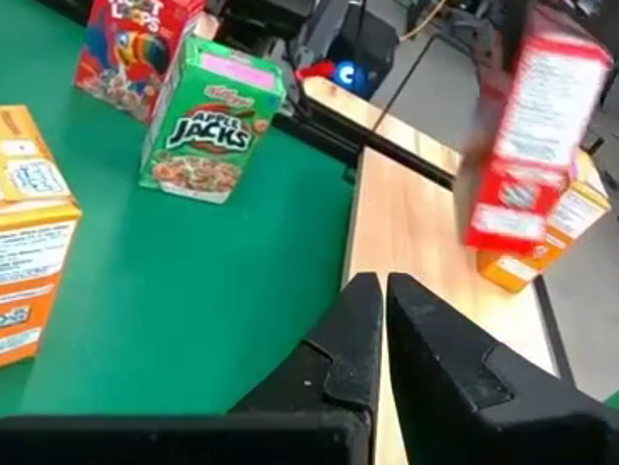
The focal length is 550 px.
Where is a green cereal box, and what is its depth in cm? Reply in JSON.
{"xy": [222, 91], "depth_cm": 38.8}
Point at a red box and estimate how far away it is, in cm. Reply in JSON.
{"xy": [148, 4], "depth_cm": 43.1}
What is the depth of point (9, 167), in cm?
22.7
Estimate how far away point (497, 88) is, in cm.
29.2
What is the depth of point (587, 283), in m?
2.588
